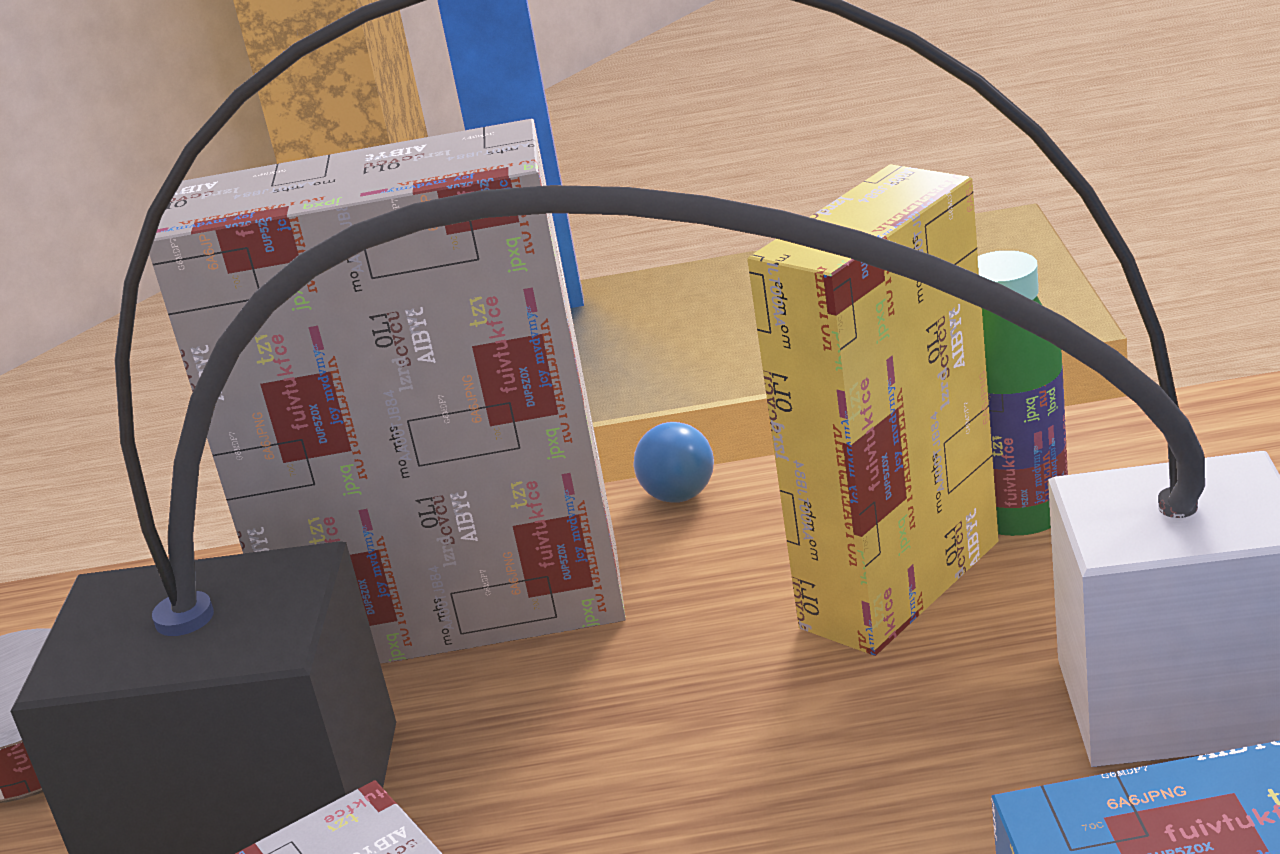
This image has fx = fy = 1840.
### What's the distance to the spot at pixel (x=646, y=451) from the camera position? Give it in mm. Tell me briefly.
Approximately 884 millimeters.

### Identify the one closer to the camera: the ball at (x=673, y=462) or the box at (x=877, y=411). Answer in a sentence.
Pretty sure it's the box.

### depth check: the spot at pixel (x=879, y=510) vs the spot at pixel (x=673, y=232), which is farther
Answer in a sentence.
That would be the spot at pixel (x=673, y=232).

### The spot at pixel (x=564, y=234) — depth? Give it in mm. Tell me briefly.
Approximately 2288 millimeters.

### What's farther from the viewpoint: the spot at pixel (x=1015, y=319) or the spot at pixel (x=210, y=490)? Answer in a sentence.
The more distant is the spot at pixel (x=210, y=490).

